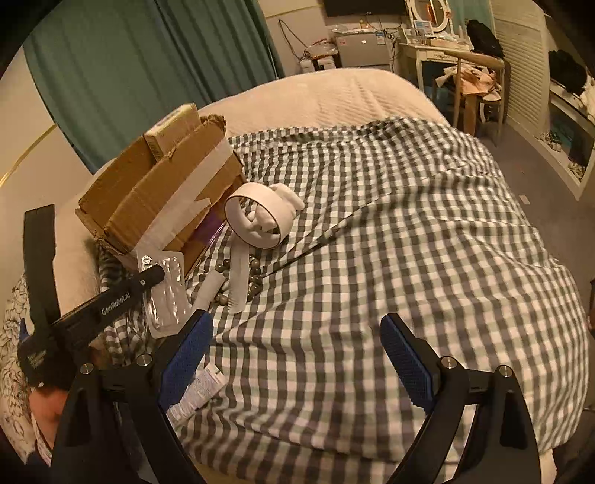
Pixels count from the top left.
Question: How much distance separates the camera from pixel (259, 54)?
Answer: 156.8 cm.

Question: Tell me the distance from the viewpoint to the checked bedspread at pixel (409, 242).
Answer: 21.4 cm.

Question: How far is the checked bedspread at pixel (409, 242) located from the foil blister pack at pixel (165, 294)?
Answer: 24.2 cm.

